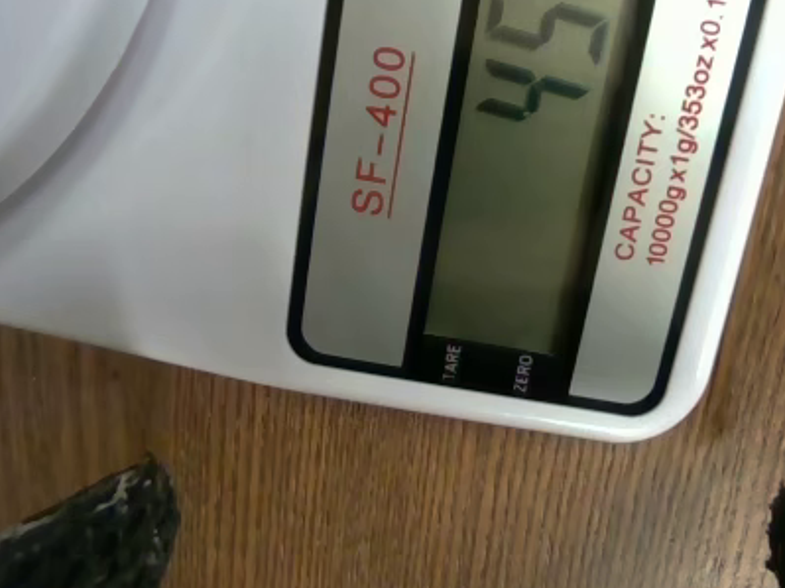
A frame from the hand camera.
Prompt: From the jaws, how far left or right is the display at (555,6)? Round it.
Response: Right 1 centimeter

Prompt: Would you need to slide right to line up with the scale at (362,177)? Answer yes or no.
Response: No

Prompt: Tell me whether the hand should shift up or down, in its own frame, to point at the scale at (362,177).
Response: Up

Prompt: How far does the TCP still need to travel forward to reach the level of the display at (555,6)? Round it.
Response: 2 centimeters

